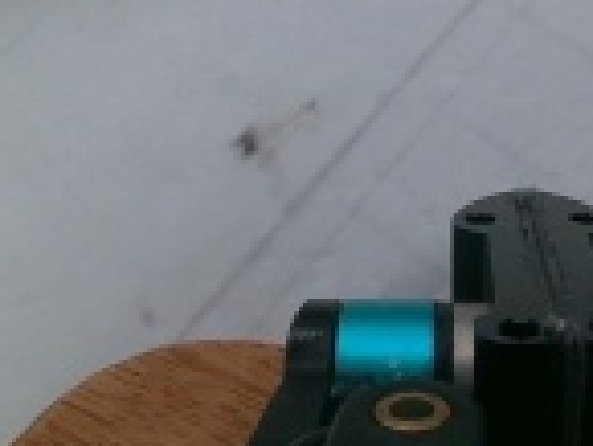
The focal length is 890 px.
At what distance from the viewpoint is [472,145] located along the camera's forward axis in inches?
4.74

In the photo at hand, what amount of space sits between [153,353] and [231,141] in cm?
3.6

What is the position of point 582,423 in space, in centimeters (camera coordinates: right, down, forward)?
(2.3, 1.6, 6.8)

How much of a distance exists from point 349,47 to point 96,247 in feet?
0.148

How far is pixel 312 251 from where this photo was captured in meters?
0.118

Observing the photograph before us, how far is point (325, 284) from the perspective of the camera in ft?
0.379

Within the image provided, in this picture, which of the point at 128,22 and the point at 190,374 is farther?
the point at 128,22

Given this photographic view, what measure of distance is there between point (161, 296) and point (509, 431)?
6.0 cm

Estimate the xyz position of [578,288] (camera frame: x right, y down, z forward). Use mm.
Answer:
(25, 6, 76)

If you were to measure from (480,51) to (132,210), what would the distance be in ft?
0.176

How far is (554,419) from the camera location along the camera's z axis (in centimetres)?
6.9

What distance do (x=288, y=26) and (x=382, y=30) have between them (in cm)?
1.4

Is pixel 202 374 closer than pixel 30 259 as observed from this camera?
Yes

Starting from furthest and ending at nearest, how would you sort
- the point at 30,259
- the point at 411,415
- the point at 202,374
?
the point at 30,259, the point at 202,374, the point at 411,415

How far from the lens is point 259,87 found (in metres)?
0.129

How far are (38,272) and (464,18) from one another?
0.226 feet

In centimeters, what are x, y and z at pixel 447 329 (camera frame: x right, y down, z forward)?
(1.3, 0.9, 7.6)

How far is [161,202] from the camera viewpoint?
124 mm

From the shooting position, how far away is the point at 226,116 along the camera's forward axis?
0.421ft

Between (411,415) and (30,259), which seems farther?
(30,259)

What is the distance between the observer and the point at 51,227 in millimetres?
125

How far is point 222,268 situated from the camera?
0.119 metres

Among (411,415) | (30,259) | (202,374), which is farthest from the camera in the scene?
(30,259)
